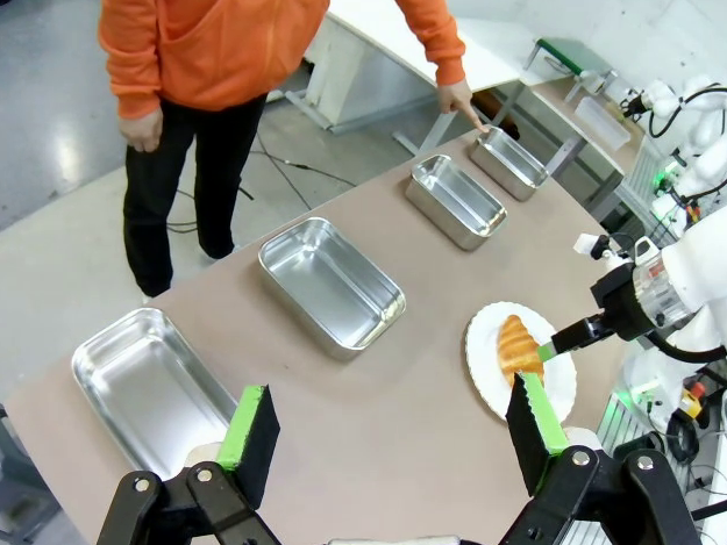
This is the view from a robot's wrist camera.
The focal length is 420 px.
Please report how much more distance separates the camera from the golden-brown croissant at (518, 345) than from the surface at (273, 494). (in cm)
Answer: 19.3 cm
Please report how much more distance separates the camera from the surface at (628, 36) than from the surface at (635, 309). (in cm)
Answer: 172.7 cm
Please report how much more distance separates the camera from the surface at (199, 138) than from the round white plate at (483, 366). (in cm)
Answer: 47.4 cm
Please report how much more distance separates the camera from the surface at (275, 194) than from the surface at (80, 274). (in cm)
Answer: 50.6 cm
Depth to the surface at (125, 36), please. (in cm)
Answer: 53.0 cm
